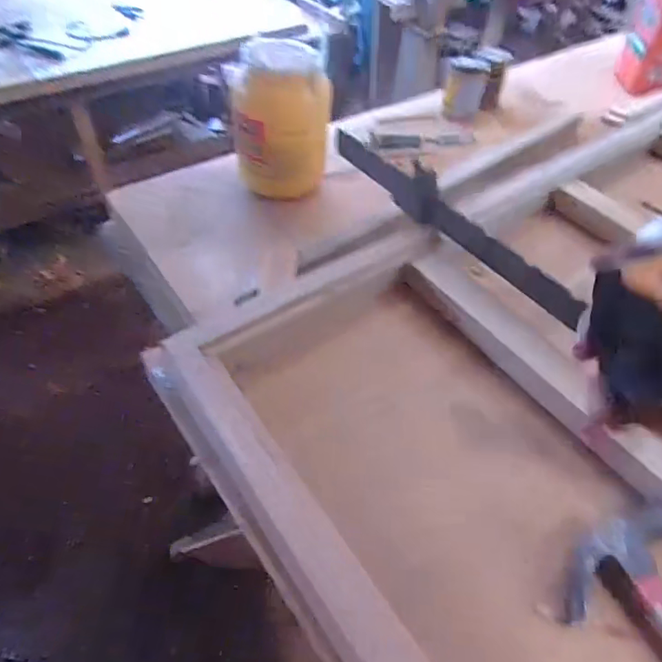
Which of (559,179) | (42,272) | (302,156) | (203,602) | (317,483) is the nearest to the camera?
(317,483)

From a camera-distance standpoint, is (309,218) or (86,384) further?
(86,384)

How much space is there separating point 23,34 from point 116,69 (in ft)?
1.060

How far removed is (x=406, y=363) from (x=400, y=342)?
0.090 feet

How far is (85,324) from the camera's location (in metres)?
2.220

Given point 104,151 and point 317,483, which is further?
point 104,151

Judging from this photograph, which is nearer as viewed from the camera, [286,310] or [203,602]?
[286,310]

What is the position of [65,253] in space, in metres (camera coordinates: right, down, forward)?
(-1.294, -0.376, 2.525)

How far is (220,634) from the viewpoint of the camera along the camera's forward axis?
4.107 ft

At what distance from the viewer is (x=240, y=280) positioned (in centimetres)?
75.3

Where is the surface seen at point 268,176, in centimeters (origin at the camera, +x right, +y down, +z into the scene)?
(-11.0, -27.1, 91.1)

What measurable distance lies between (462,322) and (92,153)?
6.977 ft

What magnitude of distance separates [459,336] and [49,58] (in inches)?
81.87

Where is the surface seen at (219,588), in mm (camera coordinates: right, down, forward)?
(-281, 650, 1303)

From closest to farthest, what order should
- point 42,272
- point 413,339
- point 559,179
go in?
1. point 413,339
2. point 559,179
3. point 42,272

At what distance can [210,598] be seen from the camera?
1287 millimetres

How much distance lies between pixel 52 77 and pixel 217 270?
158.4cm

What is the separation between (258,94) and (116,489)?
6.509 ft

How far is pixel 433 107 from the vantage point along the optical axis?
48.39 inches

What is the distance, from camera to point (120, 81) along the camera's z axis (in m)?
2.116

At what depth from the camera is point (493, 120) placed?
3.818 ft

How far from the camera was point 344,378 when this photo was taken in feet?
1.756

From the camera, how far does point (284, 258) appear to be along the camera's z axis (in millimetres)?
802
